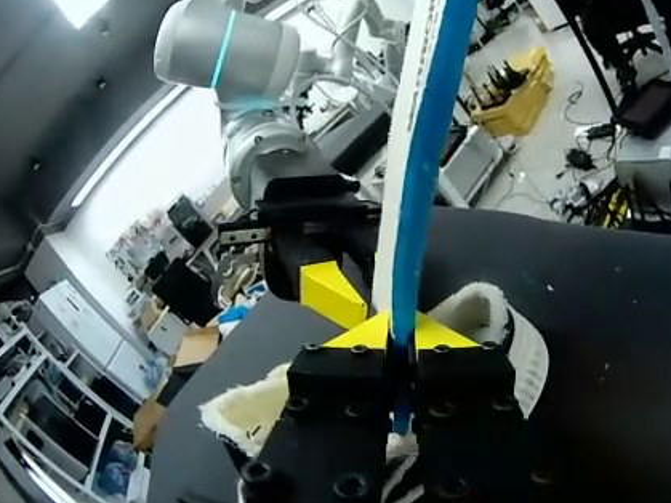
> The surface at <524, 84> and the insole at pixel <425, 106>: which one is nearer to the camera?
The insole at pixel <425, 106>
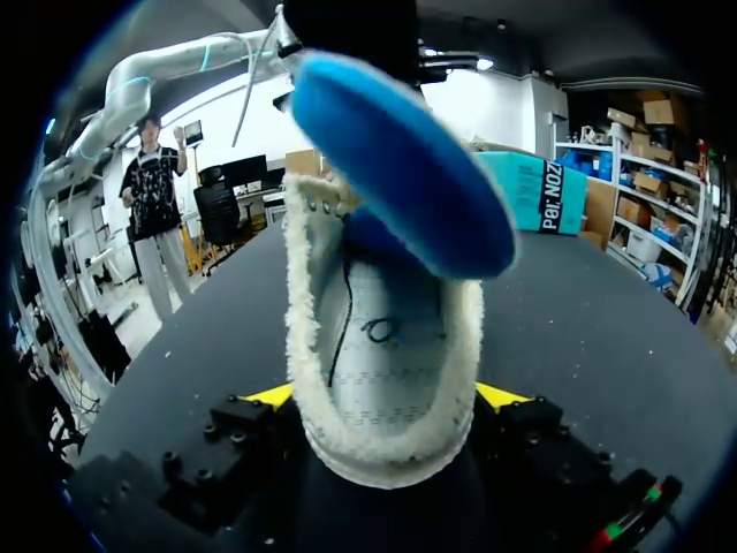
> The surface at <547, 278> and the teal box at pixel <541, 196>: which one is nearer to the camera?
The surface at <547, 278>
